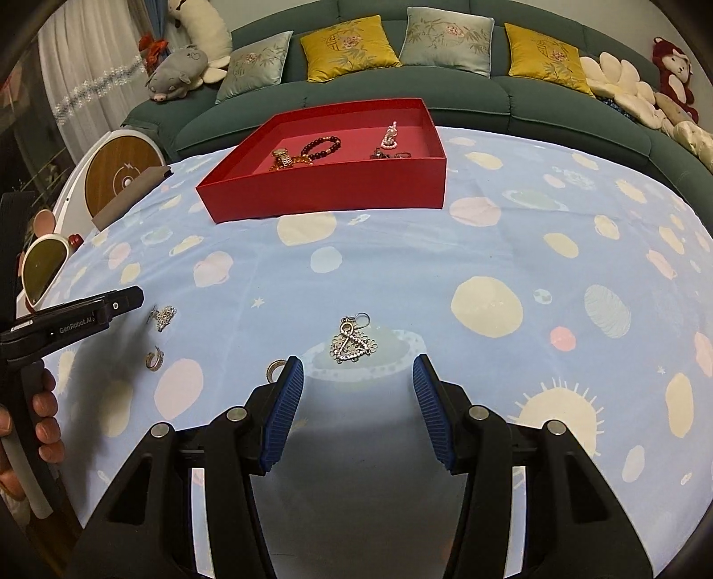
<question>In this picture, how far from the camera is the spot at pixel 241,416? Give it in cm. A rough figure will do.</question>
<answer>7 centimeters</answer>
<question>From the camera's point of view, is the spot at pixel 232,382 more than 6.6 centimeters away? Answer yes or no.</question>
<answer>yes</answer>
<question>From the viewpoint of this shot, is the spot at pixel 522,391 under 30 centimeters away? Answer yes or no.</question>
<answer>yes</answer>
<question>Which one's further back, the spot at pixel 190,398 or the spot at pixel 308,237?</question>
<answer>the spot at pixel 308,237</answer>
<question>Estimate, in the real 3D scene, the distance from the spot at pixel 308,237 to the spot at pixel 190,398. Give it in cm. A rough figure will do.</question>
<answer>16 centimeters</answer>
